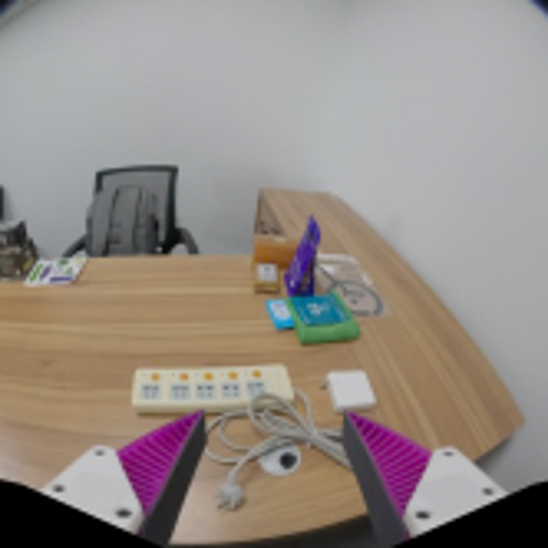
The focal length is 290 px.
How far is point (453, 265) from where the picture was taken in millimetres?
Approximately 841 mm.
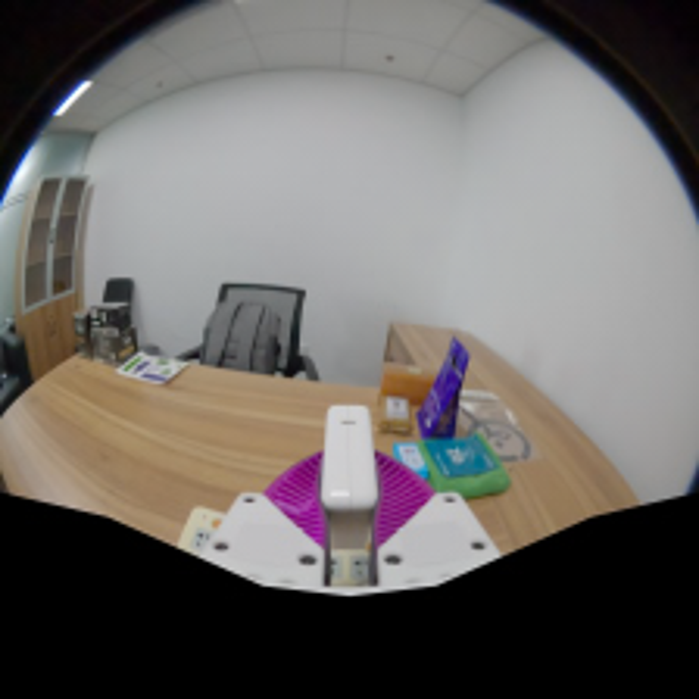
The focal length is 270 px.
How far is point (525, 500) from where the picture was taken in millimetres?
Approximately 342 mm.
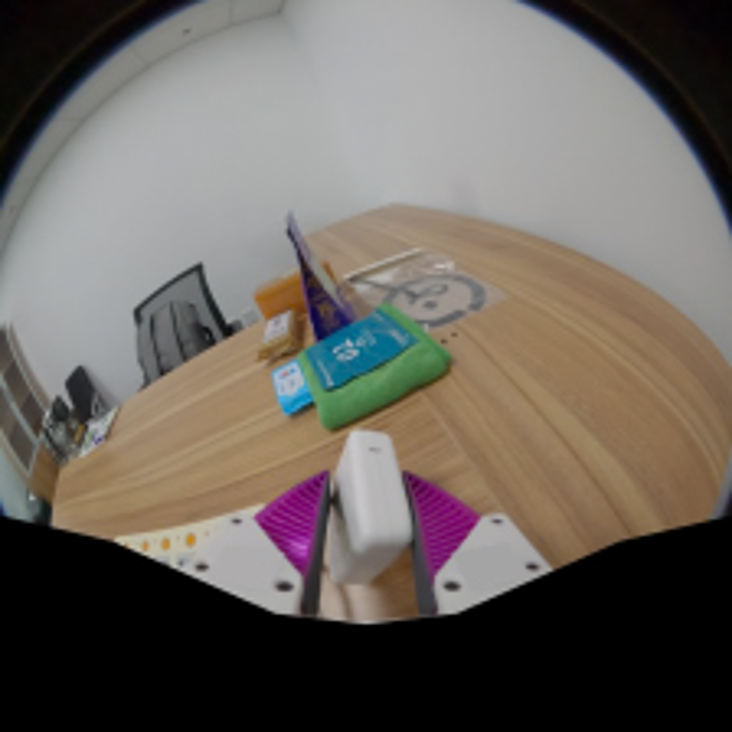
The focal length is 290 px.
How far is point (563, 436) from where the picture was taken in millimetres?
Approximately 198 mm.
